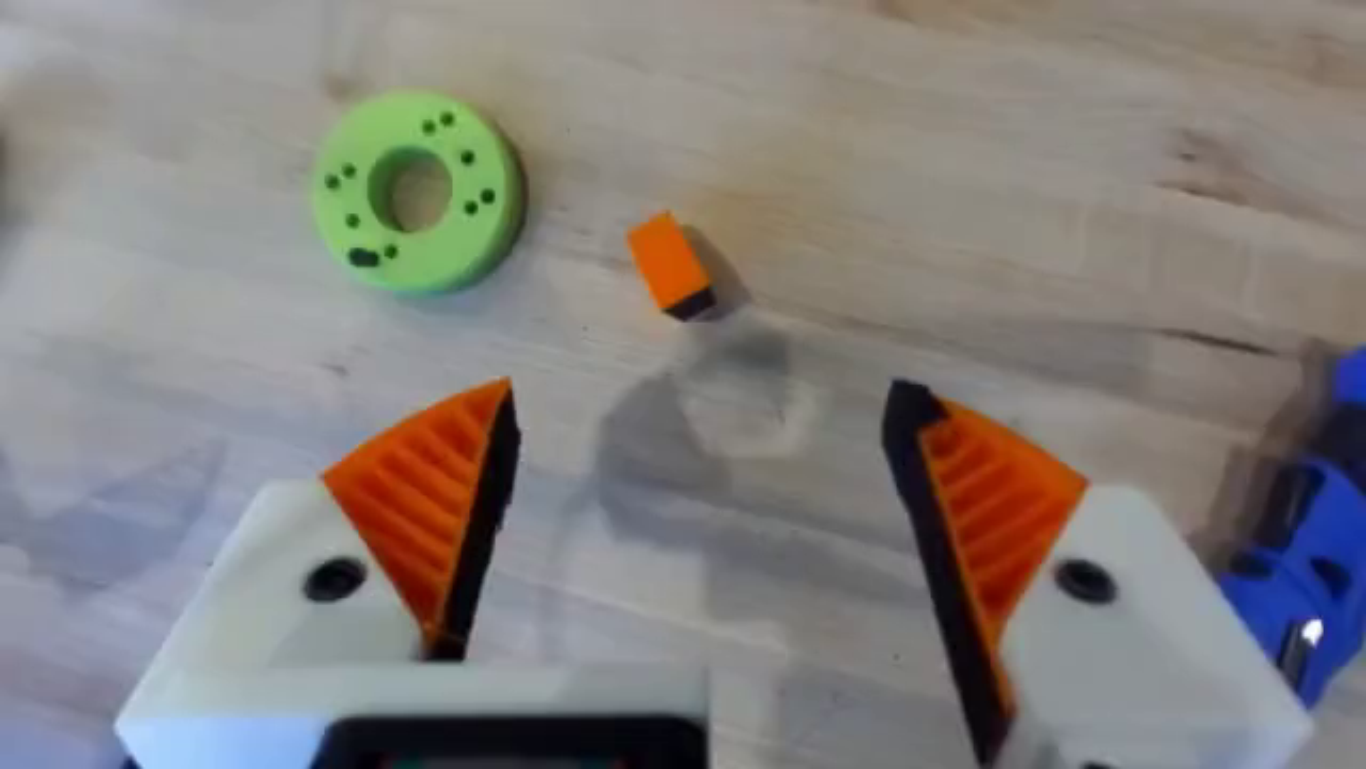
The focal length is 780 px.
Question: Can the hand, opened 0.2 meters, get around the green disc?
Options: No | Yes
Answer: Yes

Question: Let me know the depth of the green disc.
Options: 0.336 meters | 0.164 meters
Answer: 0.336 meters

